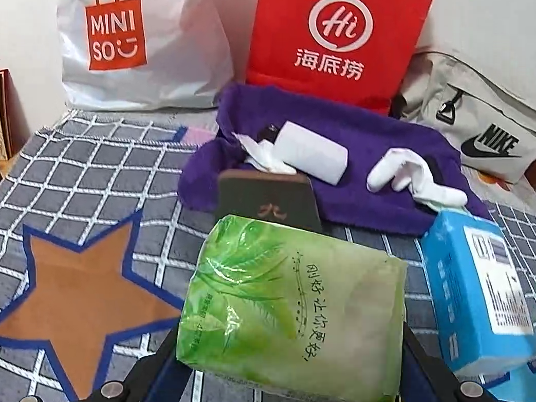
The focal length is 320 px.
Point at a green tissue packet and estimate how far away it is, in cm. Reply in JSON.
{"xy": [291, 312], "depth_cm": 9.5}
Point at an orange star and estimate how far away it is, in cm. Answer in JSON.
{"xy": [86, 300], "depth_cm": 21.0}
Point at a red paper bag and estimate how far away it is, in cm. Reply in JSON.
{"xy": [340, 11], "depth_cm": 32.8}
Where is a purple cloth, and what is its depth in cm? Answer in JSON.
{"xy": [245, 108], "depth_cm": 39.8}
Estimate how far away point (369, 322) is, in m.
0.094
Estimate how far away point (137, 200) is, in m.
0.285
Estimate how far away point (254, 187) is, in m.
0.242
